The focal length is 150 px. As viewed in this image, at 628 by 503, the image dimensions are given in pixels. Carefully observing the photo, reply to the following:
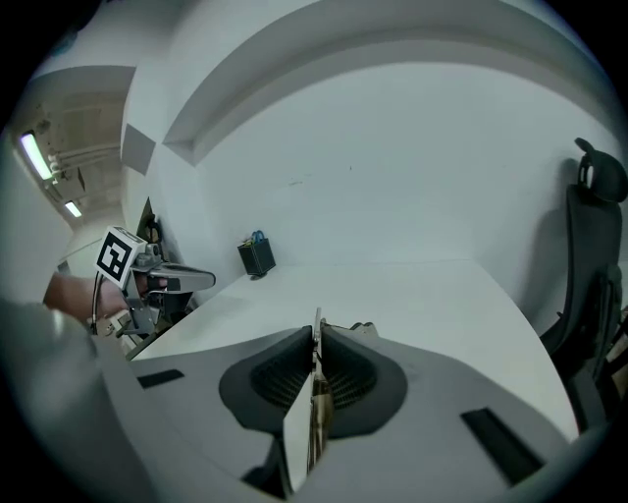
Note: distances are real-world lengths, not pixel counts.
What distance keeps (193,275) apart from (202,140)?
827 mm

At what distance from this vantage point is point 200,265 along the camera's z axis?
28.84 inches

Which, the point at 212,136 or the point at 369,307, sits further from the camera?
the point at 212,136

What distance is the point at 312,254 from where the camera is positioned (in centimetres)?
56.3

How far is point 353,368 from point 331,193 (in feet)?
1.510

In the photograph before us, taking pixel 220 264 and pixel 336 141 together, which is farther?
pixel 220 264

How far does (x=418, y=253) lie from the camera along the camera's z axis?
0.413 metres

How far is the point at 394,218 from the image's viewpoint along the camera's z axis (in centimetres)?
40.7

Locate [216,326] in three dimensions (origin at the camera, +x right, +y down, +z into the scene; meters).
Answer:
(-0.264, 0.202, 0.332)

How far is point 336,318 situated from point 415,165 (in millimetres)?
449

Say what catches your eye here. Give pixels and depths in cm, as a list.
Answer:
- pen holder [257,256]: 56.6 cm

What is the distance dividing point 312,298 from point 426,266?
347mm

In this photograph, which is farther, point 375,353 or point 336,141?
point 336,141

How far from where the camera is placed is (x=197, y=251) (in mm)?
719

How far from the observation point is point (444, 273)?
1.063 ft

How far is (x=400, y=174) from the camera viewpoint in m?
0.355

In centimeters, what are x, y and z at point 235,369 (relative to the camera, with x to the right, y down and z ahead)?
(-3.3, 4.9, 4.7)

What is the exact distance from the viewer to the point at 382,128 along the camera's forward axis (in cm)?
32.3
